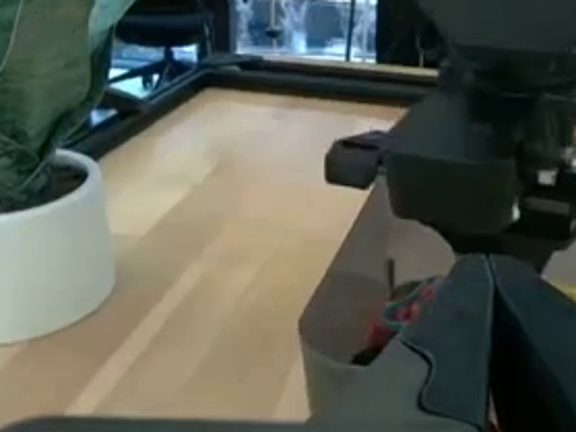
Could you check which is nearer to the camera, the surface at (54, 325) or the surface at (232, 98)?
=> the surface at (54, 325)
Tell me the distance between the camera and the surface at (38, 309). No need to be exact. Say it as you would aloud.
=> fifteen inches
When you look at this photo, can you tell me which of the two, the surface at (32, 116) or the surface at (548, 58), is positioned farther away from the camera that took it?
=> the surface at (32, 116)
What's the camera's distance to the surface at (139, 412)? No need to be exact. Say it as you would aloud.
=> thirteen inches
